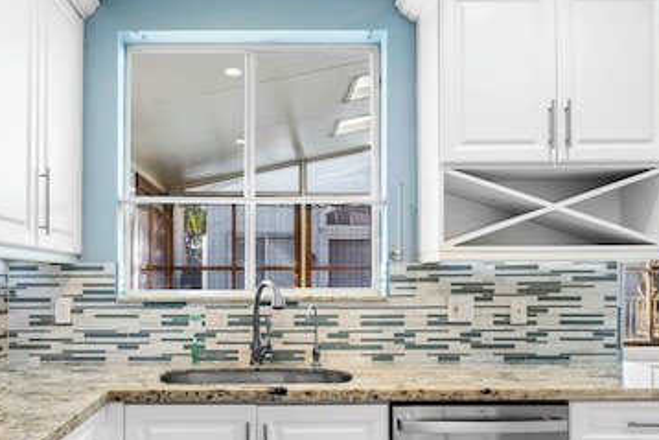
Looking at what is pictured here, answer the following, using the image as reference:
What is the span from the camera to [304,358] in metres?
2.96

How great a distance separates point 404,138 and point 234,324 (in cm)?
105

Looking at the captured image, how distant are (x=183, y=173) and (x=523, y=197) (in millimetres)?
1414

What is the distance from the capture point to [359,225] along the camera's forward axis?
3.20m

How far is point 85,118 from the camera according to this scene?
2.99m

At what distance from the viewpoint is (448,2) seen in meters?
2.79

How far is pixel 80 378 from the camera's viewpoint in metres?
2.50

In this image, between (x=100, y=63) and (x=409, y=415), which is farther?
(x=100, y=63)

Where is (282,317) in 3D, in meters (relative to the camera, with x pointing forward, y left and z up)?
(2.98, 0.20, -0.41)

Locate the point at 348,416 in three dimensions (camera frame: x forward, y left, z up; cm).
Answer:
(232, -6, -64)

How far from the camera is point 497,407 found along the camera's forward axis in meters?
2.35

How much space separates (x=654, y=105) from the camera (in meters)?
2.82

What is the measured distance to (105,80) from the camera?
3.01 meters

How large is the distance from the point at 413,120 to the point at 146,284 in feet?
4.38

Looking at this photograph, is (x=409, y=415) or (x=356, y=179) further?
(x=356, y=179)

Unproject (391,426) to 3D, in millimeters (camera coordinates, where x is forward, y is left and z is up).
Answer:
(2336, -200, -672)

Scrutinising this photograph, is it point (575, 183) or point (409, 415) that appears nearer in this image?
point (409, 415)

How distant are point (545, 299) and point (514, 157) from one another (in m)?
0.69

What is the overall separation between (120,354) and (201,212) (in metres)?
0.71

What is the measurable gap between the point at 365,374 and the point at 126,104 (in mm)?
1556

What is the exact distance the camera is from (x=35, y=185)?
230 centimetres
